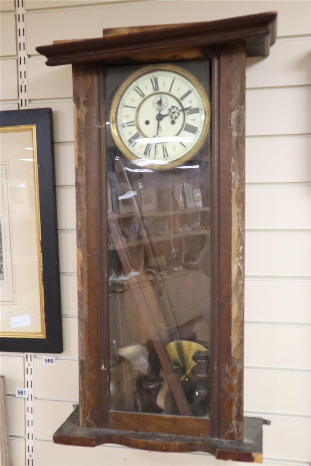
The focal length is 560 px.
the surface at (24, 386) depth from viewpoint	52.1 inches
the mahogany frame at (223, 238) depth from viewpoint	40.0 inches
the wooden cornice at (166, 41) depth from viewpoint	38.9 inches
the dark wooden strip at (232, 237) depth from viewpoint	39.9 inches
the surface at (107, 8) depth from viewpoint	48.6 inches
